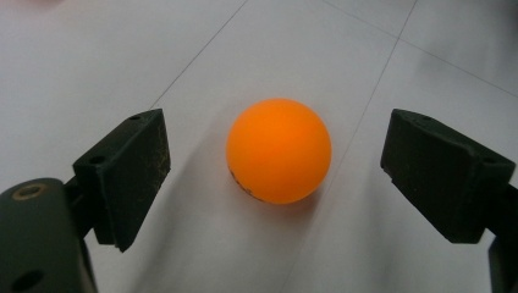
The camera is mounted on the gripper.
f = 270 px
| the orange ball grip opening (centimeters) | 3.8 |
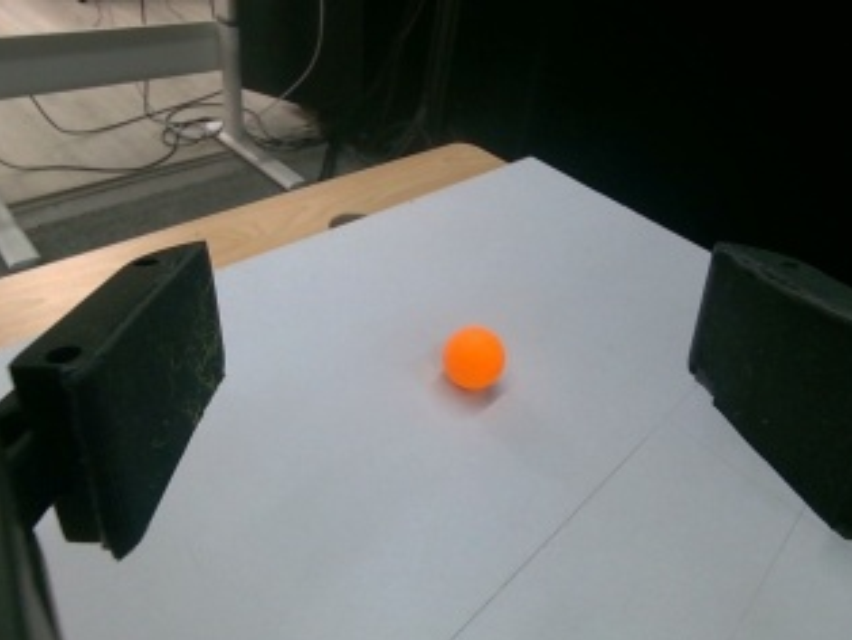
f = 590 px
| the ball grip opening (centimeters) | 3.9 |
